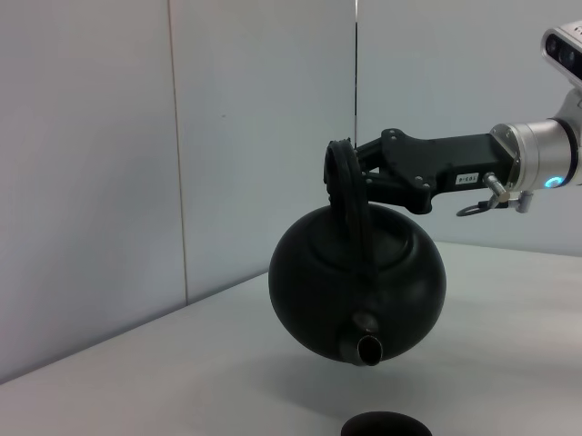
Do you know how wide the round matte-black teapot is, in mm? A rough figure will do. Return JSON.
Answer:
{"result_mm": 113}
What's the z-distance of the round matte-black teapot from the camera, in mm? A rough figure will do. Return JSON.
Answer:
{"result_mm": 355}
